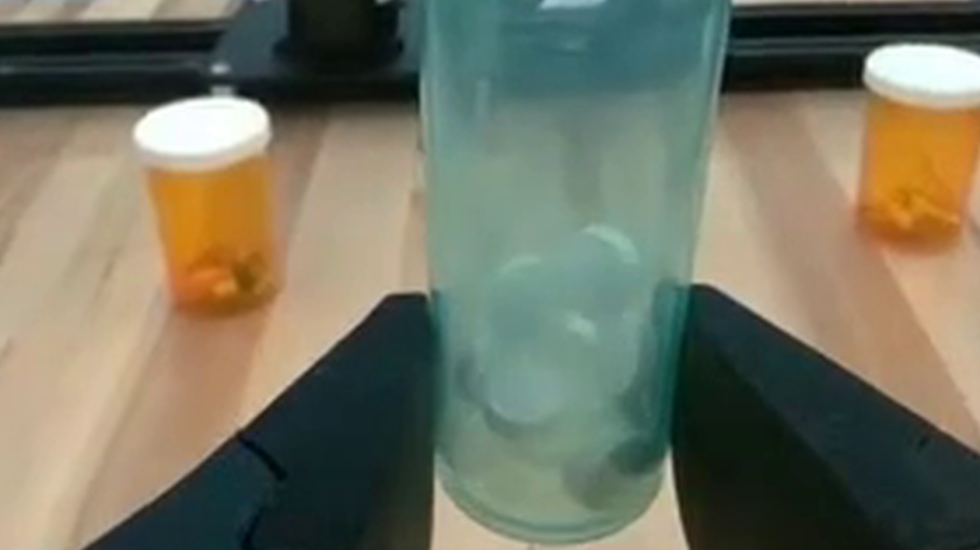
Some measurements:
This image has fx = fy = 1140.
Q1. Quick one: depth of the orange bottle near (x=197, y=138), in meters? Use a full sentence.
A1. The camera is separated from the orange bottle near (x=197, y=138) by 0.379 m.

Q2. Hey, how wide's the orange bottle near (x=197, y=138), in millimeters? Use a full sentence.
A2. The physical width of the orange bottle near (x=197, y=138) comes out to 39 mm.

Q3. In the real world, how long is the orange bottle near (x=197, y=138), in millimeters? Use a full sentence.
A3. Measured end to end, the orange bottle near (x=197, y=138) is approximately 75 mm.

